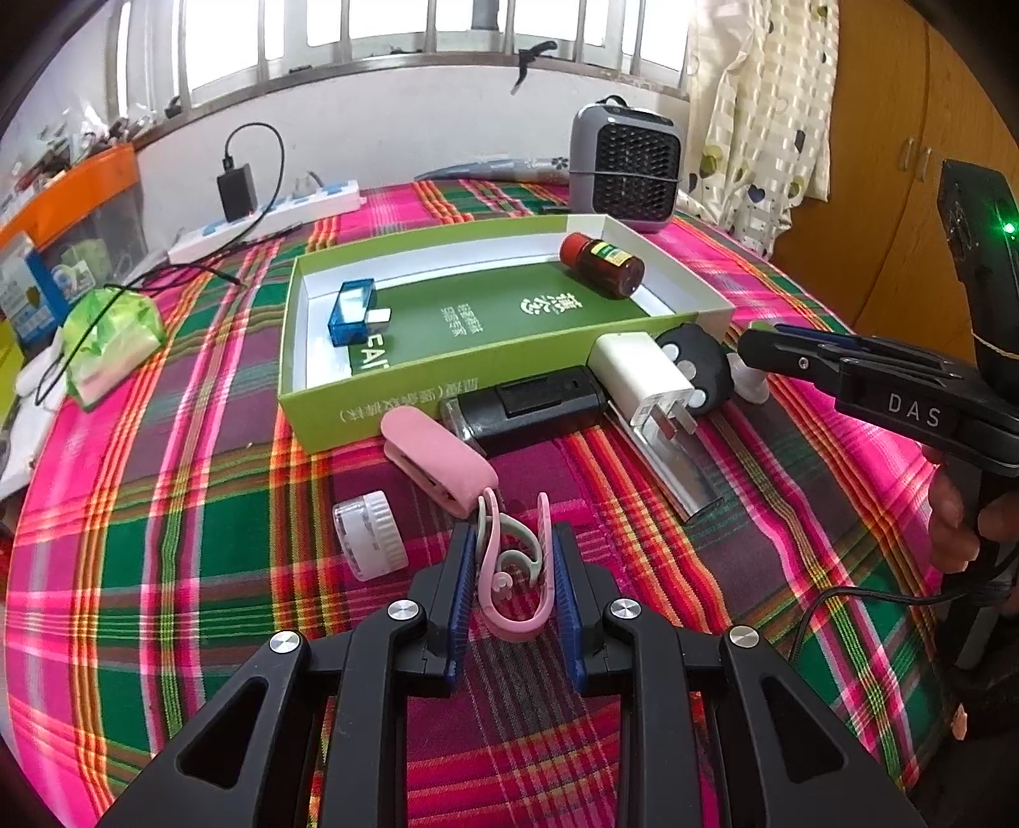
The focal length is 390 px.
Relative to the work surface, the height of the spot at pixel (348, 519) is 1.0 in.
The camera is 5.1 in above the work surface.
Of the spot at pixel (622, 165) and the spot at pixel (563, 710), the spot at pixel (563, 710) is lower.
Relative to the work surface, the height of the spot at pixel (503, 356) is 1.2 in.
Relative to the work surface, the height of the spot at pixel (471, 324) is 0.0 in.
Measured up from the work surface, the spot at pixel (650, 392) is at 1.2 in.
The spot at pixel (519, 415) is 0.7 in above the work surface.
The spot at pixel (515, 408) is 0.8 in above the work surface.
